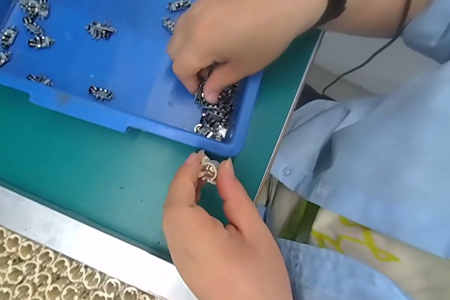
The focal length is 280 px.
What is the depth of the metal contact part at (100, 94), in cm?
28.2
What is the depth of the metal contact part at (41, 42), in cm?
29.2
